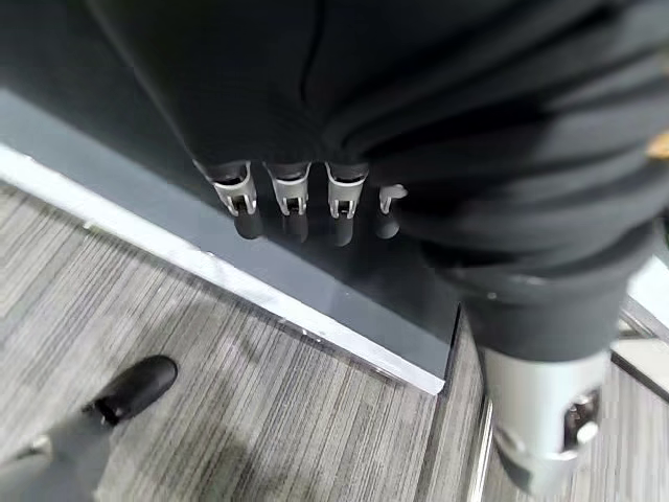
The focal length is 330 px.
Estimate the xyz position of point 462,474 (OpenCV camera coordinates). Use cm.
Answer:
(28.1, 47.7, 76.9)

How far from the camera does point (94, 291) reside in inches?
20.28

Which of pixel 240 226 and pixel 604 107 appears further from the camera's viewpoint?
pixel 240 226

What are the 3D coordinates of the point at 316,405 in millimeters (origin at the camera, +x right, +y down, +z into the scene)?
(-52, 265, 642)

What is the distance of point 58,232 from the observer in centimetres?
50.7

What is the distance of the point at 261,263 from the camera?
491mm

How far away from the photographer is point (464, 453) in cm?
78.5

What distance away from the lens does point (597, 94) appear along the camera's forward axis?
0.133 feet

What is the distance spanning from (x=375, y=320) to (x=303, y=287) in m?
0.142

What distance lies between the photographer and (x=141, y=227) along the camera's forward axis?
426 mm

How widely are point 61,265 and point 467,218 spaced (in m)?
0.633

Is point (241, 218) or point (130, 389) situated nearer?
point (241, 218)

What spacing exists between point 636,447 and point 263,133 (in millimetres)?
1522

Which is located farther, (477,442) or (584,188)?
(477,442)

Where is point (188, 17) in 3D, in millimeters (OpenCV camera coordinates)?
(-24, -39, 50)

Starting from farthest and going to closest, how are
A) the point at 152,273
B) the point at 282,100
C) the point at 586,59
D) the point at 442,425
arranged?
the point at 442,425 > the point at 152,273 > the point at 282,100 > the point at 586,59

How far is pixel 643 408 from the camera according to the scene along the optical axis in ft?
3.713

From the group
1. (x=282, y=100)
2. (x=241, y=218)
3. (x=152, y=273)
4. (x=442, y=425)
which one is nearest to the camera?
(x=282, y=100)

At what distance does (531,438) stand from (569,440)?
0.011 m

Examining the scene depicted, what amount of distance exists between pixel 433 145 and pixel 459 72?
0.044 feet

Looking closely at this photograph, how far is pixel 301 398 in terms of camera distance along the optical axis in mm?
631

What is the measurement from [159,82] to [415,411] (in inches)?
31.30

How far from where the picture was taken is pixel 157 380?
51.1 centimetres
